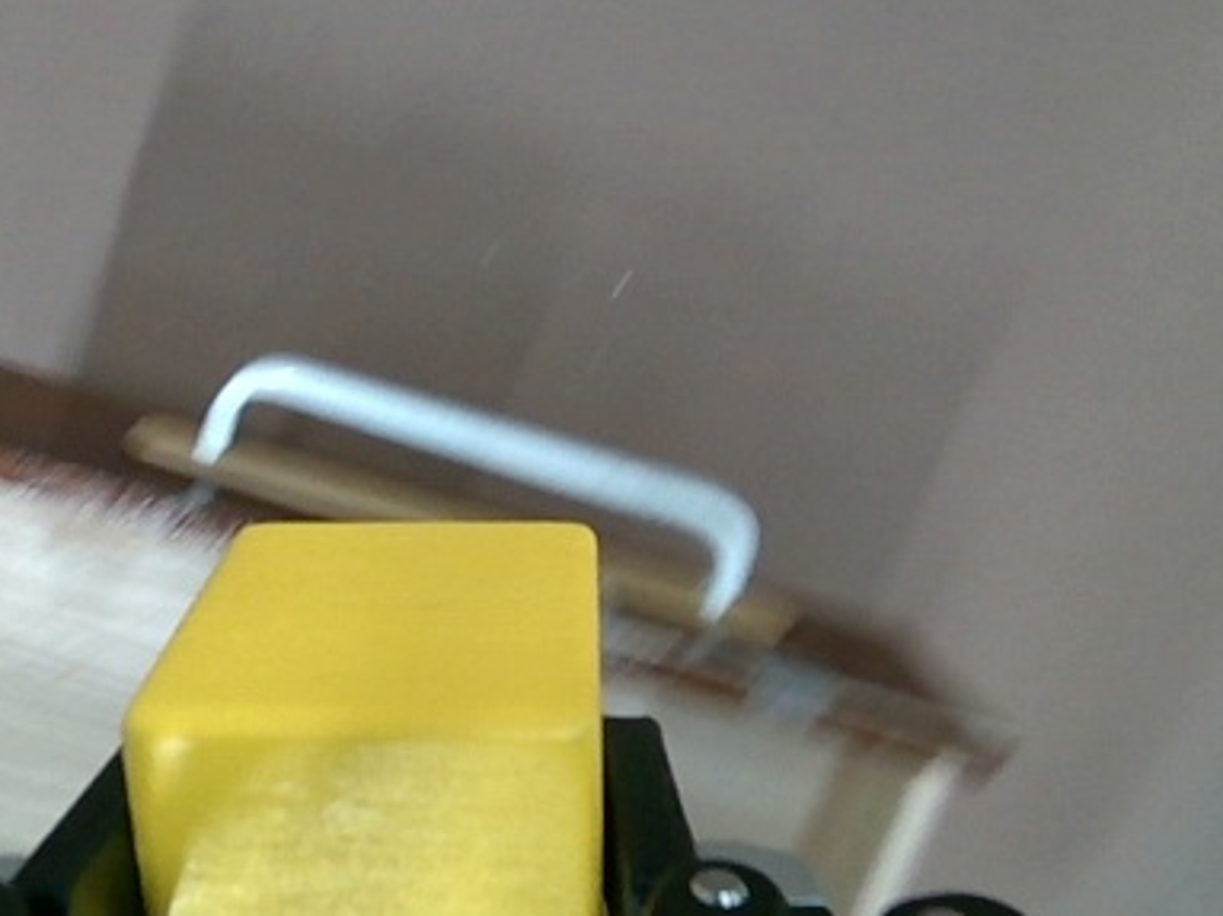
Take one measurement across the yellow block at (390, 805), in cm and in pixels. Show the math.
True size ≈ 5.0 cm
Opposite edges: (132, 805), (598, 805)
Size in the image = 598 - 132 = 466 px
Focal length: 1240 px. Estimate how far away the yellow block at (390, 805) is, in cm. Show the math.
Distance = focal length × true size / size in the image = 1240 × 5.0 / 466 = 13.3 cm
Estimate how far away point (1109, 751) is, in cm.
56.0
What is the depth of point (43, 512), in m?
0.392
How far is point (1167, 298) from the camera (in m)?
0.507
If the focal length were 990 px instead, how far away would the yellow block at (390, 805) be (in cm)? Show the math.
Distance = focal length × true size / size in the image = 990 × 5.0 / 466 = 10.6 cm
